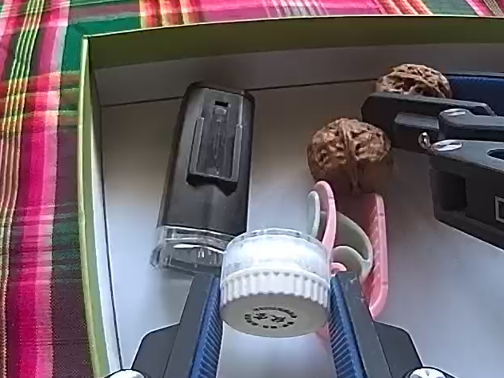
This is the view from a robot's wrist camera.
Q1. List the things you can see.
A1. Walnuts, round white container, black device with clear end, pink and pale green object, black and blue tool, shallow box, plaid cloth

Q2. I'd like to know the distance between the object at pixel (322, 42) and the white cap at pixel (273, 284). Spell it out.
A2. eleven centimetres

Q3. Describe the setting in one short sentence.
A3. The items are in a shallow white box with a green rim, set on a colourful plaid cloth.

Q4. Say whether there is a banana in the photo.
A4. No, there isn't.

